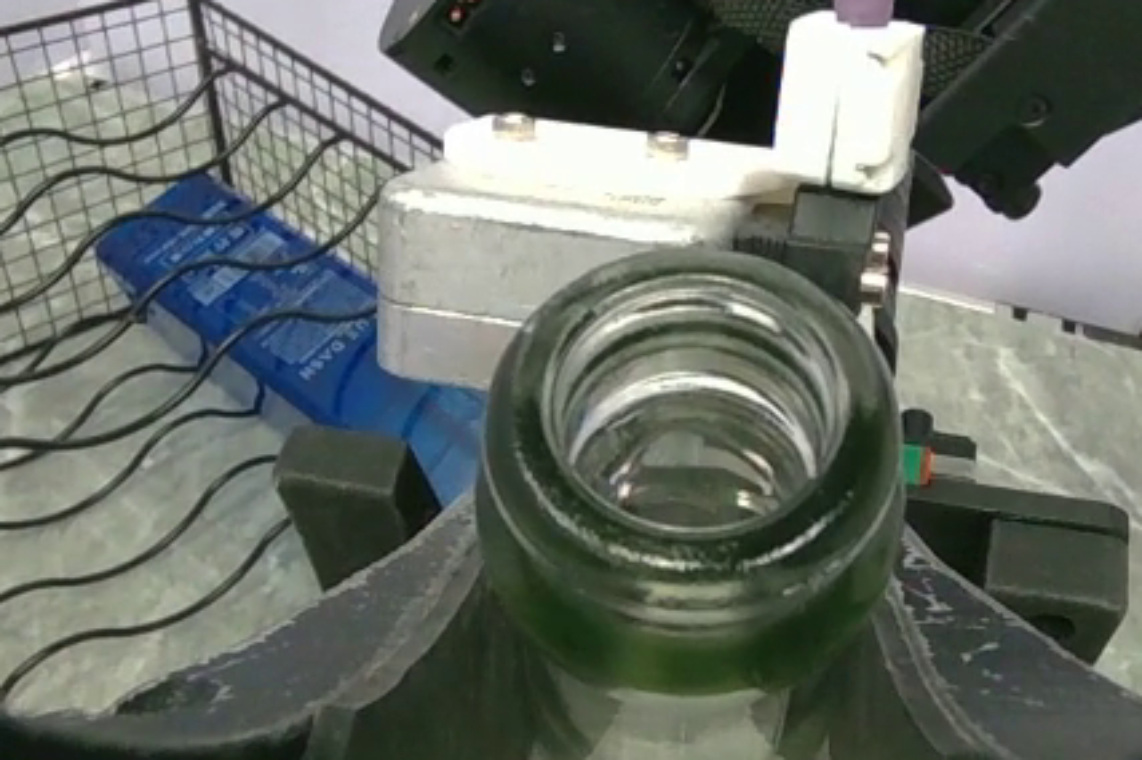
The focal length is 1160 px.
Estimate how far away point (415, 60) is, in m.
0.224
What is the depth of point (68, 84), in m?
0.714
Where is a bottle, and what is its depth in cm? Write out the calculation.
Location: (691, 413)
Opposite edges: (512, 619), (867, 619)
Size in pixels = 867 - 512 = 355 px
True size ≈ 2.6 cm
Distance = focal length * true size / size in pixels = 1160 * 2.6 / 355 = 8.5 cm
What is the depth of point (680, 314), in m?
0.085
